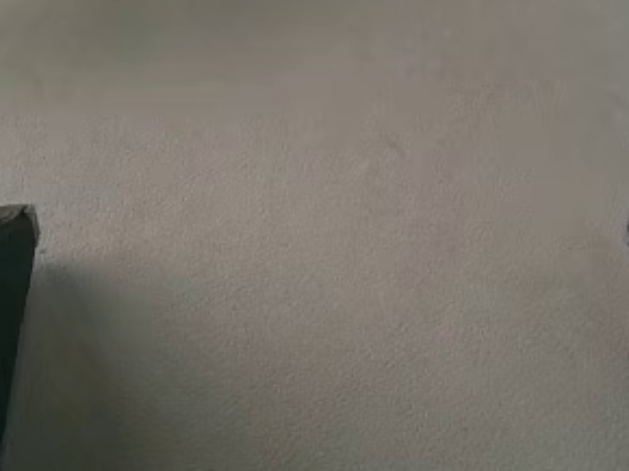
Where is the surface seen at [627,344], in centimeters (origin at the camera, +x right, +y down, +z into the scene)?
(3.7, 1.3, 10.5)

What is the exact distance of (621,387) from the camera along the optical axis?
10.2cm

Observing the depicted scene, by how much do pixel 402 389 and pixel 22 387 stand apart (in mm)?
43

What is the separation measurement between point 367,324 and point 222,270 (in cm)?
1.9

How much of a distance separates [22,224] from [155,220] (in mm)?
25

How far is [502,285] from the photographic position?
0.357 feet

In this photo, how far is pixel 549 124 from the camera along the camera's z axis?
125mm

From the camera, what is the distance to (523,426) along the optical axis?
0.324ft

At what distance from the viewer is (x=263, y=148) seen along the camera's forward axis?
0.382ft

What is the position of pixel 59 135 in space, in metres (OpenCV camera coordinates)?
(-0.035, -0.014, 0.114)

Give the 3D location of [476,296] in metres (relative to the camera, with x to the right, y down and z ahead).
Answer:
(0.020, 0.007, 0.107)

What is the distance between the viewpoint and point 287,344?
0.101 meters

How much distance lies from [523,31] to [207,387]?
0.077 meters

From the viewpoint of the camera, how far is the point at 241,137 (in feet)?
0.384

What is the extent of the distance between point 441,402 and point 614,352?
2.2 cm

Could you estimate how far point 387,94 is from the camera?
12.5 centimetres

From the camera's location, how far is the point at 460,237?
0.112 m

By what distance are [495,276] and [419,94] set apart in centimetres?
3.1
